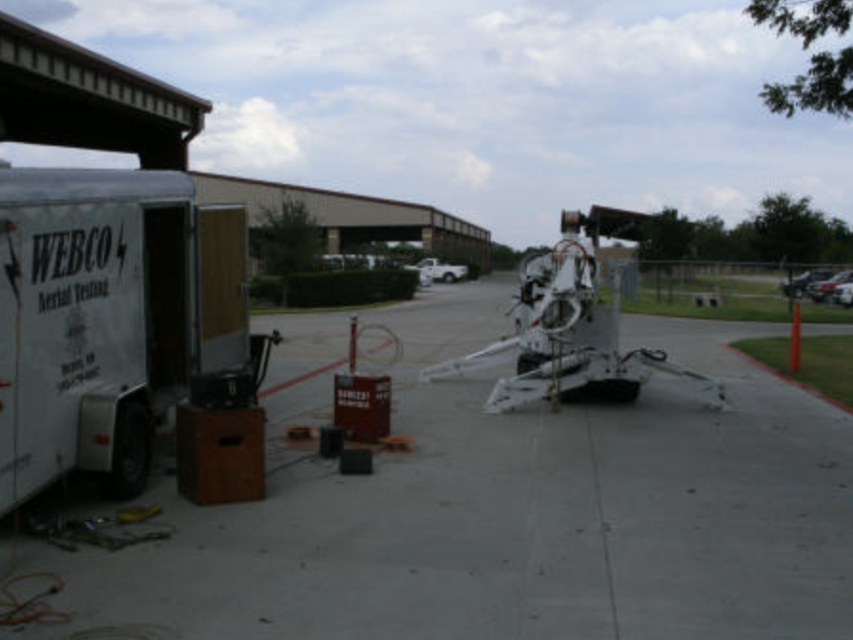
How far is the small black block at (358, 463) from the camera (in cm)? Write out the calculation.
Edge pixels: (339, 462), (373, 462)
Real size ≈ 32.4 cm
Size in pixels = 373 − 339 = 34 px
Focal length ≈ 920 px
Depth = focal length × real size / size in pixels = 920 × 32.4 / 34 = 876.7 cm
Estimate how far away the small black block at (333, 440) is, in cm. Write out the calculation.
Edge pixels: (331, 425), (331, 459)
Real size ≈ 34.0 cm
Size in pixels = 459 − 425 = 34 px
Depth = focal length × real size / size in pixels = 920 × 34.0 / 34 = 920.0 cm
